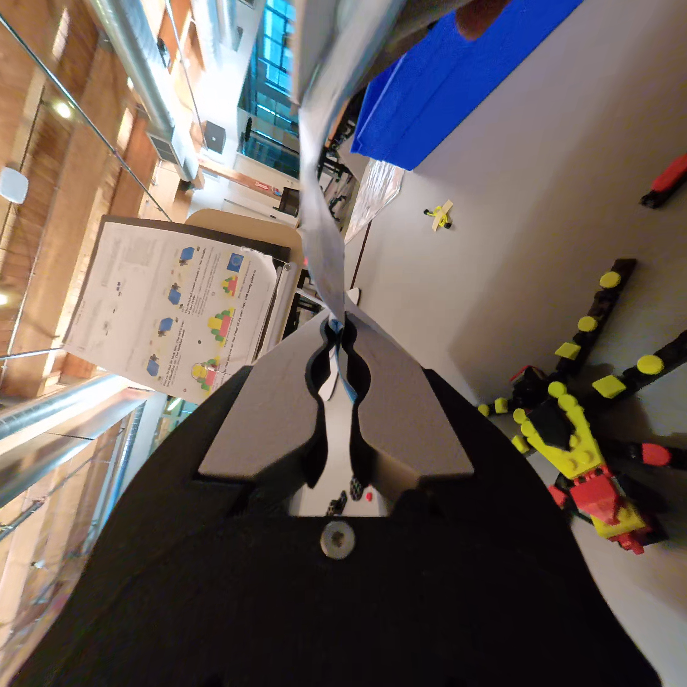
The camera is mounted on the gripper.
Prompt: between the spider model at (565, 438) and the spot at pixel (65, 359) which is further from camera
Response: The spot at pixel (65, 359)

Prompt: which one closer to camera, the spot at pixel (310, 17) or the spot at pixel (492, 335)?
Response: The spot at pixel (310, 17)

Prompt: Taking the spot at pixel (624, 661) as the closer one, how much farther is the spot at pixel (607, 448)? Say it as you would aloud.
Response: Nine centimetres

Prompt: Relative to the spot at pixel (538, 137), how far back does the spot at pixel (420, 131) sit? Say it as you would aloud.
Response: Fifteen centimetres

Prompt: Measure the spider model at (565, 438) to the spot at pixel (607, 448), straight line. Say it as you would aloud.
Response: Two centimetres

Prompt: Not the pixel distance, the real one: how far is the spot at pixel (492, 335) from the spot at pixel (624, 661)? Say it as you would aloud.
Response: Twenty centimetres

